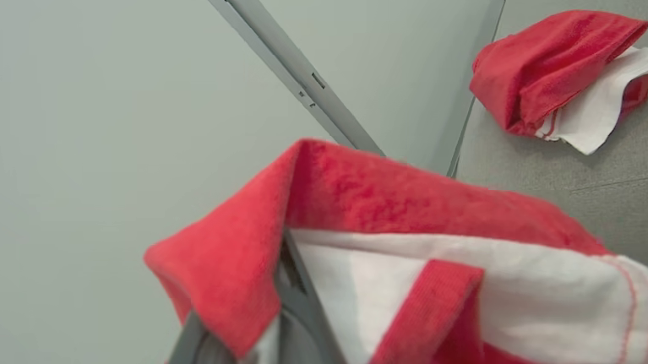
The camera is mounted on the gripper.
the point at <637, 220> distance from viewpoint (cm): 44.5
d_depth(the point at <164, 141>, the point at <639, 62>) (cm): 9.0
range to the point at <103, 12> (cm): 49.5
